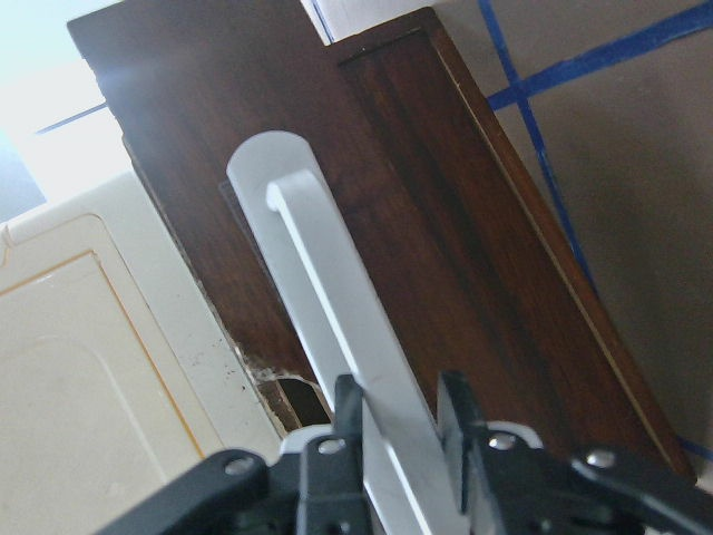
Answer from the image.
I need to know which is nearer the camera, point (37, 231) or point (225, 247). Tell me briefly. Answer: Point (225, 247) is in front.
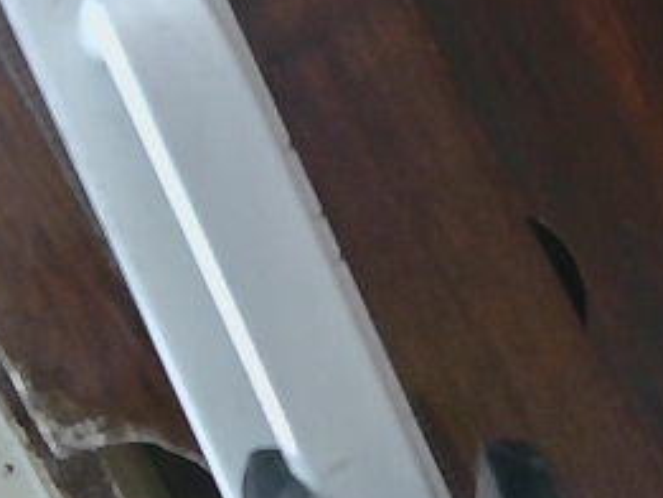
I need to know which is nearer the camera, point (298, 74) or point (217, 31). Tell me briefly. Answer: Point (217, 31) is in front.
